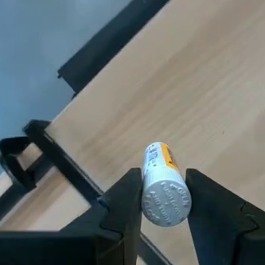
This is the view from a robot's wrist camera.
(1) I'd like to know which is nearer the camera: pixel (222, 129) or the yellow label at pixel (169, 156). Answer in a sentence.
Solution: Between pixel (222, 129) and the yellow label at pixel (169, 156), the one that comes first in depth is the yellow label at pixel (169, 156).
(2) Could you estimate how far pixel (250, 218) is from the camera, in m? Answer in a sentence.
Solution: From the lens, pixel (250, 218) is about 0.063 m away.
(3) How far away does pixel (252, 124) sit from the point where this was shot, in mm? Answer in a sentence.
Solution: Seen from the camera, pixel (252, 124) lies at a depth of 200 mm.
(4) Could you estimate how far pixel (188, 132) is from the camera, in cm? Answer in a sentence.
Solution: Seen from the camera, pixel (188, 132) lies at a depth of 20.6 cm.
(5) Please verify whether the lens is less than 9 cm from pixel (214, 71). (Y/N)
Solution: N
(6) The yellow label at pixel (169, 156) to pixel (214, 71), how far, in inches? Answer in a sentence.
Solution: A string stretched from the yellow label at pixel (169, 156) to pixel (214, 71) would measure 4.5 in.
